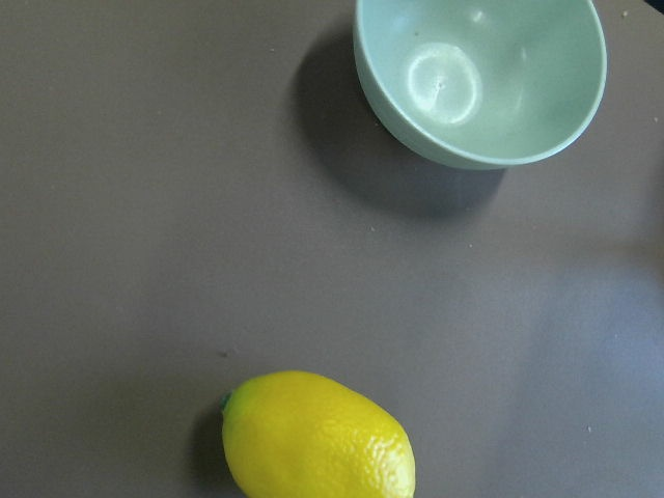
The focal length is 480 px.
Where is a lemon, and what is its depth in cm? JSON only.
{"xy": [316, 441], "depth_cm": 18.3}
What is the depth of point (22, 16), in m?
0.24
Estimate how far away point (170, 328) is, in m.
0.23
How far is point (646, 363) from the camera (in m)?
0.29
